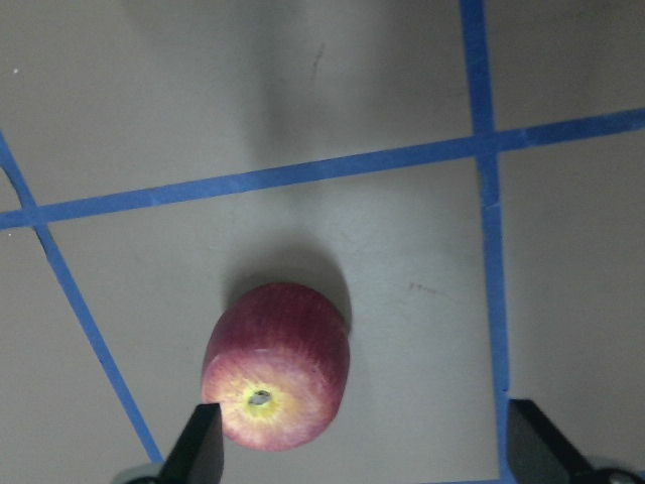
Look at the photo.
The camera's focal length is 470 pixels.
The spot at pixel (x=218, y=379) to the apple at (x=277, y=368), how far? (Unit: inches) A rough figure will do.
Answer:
1
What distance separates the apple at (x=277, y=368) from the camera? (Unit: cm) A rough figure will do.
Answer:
21
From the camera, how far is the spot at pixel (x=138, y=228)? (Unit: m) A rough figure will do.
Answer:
0.24
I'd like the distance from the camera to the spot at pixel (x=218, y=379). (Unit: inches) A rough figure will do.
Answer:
8
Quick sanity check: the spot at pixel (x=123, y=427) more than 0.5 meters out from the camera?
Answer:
No
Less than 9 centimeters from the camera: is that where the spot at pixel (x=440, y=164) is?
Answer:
No
